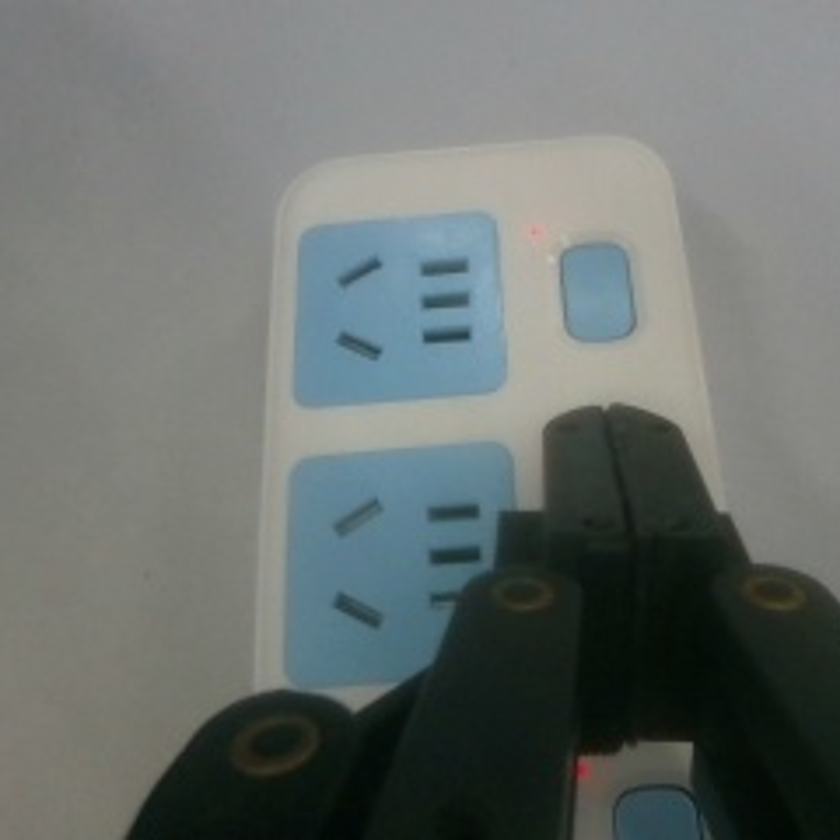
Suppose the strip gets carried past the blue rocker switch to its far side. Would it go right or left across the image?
right
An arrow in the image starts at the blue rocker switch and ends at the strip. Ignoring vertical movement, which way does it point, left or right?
left
